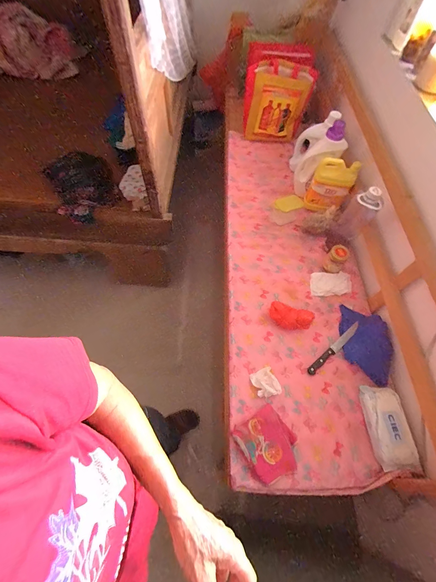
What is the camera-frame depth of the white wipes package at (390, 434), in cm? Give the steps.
Edge pixels: (377, 387), (401, 471)
True size across the view ≈ 23.1 cm
Size in the image = √((401 − 377)² + (471 − 387)²) = 87 px
Focal length ≈ 280 px
Distance = focal length × true size ÷ size in the image = 280 × 23.1 ÷ 87 = 74.3 cm
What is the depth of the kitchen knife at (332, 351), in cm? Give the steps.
Edge pixels: (308, 374), (358, 325)
True size across the view ≈ 21.7 cm
Size in the image = √((358 − 308)² + (374 − 325)²) = 70 px
Distance = focal length × true size ÷ size in the image = 280 × 21.7 ÷ 70 = 86.8 cm
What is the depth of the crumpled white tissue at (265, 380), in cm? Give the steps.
Edge pixels: (260, 369), (275, 396)
True size across the view ≈ 8.6 cm
Size in the image = √((275 − 260)² + (396 − 369)²) = 31 px
Distance = focal length × true size ÷ size in the image = 280 × 8.6 ÷ 31 = 77.7 cm
